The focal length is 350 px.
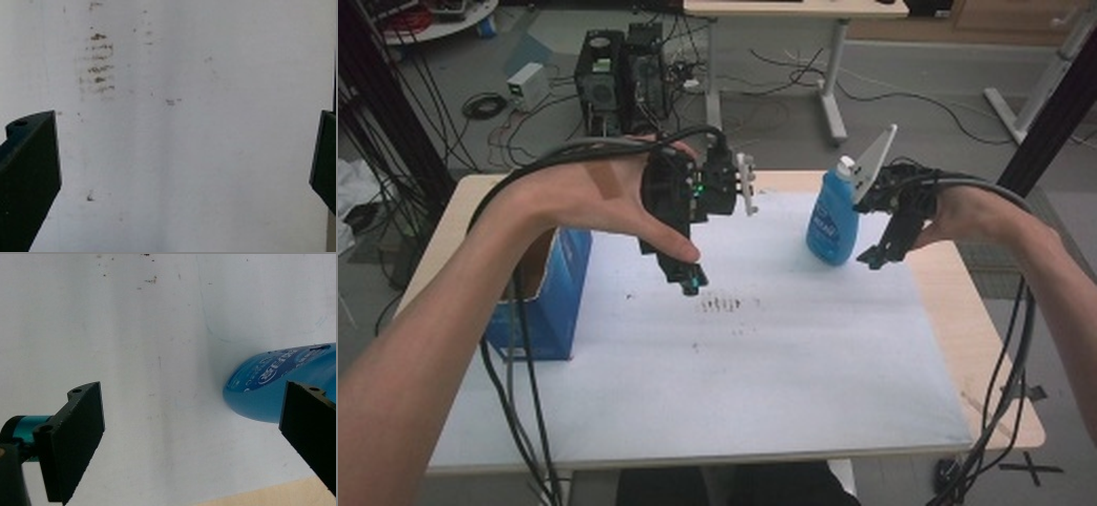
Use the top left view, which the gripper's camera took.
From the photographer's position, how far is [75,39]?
14.52 inches

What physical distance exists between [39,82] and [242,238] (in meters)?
0.283

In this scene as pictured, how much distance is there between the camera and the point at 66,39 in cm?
37.0

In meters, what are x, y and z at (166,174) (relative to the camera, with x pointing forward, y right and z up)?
(0.379, -0.002, -0.053)

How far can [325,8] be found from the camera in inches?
13.25

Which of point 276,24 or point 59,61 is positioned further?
point 59,61

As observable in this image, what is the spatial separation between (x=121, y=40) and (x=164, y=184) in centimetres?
16.1

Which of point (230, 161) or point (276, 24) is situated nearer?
point (276, 24)

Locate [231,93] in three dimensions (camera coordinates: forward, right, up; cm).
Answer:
(35.8, 6.5, 3.4)

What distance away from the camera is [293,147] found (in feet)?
1.178

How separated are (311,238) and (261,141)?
0.117 metres

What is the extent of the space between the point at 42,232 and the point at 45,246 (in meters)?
0.018

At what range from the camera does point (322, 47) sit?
342 millimetres

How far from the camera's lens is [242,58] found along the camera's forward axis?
0.352 m

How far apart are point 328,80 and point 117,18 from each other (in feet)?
0.733

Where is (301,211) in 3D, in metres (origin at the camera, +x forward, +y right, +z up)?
(0.368, 0.140, -0.089)

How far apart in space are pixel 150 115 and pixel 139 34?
0.086 m

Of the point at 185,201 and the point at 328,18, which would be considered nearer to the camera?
the point at 328,18

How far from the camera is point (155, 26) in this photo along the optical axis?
35.7 cm

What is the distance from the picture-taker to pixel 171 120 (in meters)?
0.369

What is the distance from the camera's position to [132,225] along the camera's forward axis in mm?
392
